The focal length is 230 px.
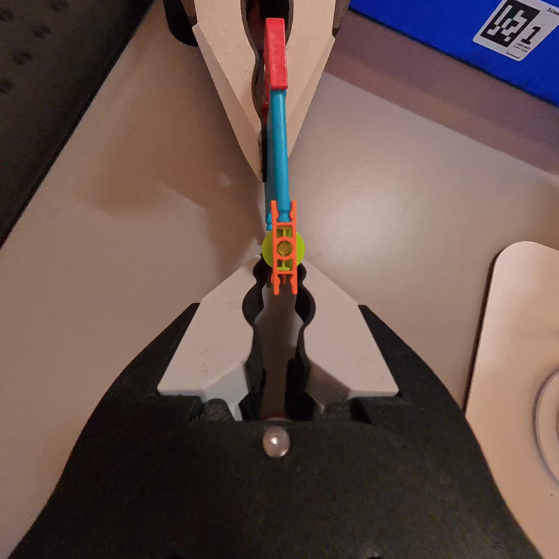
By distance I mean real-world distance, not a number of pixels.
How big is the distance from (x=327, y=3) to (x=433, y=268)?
0.155 meters

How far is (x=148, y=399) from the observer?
0.198 ft

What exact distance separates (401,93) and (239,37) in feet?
0.494

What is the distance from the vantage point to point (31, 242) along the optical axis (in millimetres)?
146

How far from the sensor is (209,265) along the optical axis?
15.4cm

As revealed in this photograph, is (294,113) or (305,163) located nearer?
(294,113)

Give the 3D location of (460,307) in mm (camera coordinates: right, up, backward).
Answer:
(126, -20, -163)

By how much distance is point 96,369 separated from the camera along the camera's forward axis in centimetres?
13.9

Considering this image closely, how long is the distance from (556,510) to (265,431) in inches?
8.88

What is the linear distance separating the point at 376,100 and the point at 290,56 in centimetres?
11.5

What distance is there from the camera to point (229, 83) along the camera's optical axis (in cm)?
10.3

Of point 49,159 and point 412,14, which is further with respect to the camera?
point 412,14

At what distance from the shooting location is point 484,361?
0.155 metres

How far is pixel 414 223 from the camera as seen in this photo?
170 mm

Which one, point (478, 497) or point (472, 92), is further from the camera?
point (472, 92)

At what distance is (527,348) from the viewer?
159 mm

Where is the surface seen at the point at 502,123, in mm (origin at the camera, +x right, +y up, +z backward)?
(179, 125, -189)
